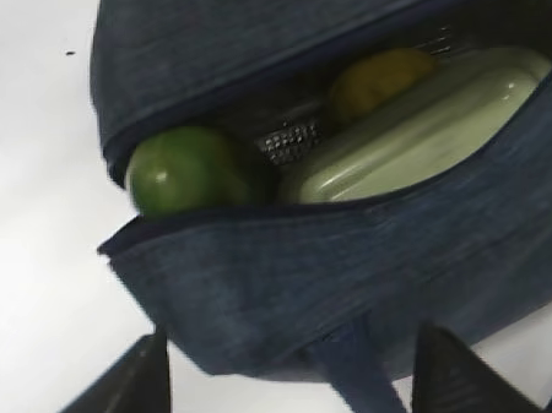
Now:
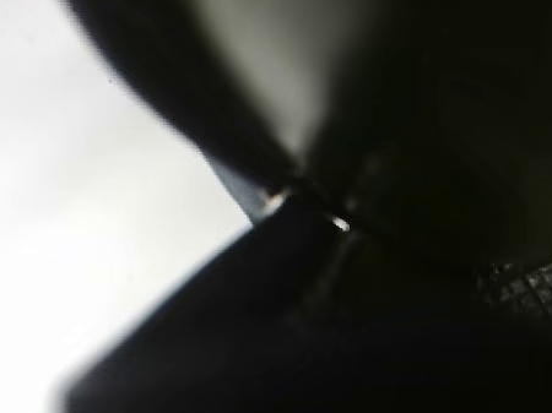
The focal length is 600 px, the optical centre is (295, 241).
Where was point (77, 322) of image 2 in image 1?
[81, 241]
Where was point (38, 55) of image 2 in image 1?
[51, 80]
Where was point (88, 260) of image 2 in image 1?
[86, 209]
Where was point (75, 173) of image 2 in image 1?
[77, 159]
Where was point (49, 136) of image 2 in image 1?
[61, 135]
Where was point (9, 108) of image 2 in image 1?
[34, 114]
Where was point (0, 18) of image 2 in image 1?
[24, 50]
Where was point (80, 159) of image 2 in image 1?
[80, 151]
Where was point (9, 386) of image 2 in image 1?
[45, 271]
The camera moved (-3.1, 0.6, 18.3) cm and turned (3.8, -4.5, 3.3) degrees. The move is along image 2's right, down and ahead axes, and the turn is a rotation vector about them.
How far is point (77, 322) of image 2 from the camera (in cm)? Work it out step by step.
Same point in image 1: (81, 241)
Lens distortion: small
Without the rotation = (81, 241) rotated by (-3.8, 4.5, -3.3) degrees = (134, 291)
Shift in x = 134 - 77 = 57 px
Pixels from centre = 134 - 295 = -161 px
Depth = (focal length * move right - pixels from centre * move ahead) / shift = (600 * (-3.1) - (-161) * 18.3) / 57 = (-1860 - (-2946.3)) / 57 = 1086.3 / 57 = 19.1 cm
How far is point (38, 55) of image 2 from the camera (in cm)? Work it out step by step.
Same point in image 1: (51, 80)
Lens distortion: small
Without the rotation = (51, 80) rotated by (-3.8, 4.5, -3.3) degrees = (100, 138)
Shift in y = 138 - 55 = 83 px
Pixels from centre = 138 - 241 = -103 px
Depth = (focal length * move down - pixels from centre * move ahead) / shift = (600 * 0.6 - (-103) * 18.3) / 83 = (360 - (-1884.9)) / 83 = 2244.9 / 83 = 27.0 cm
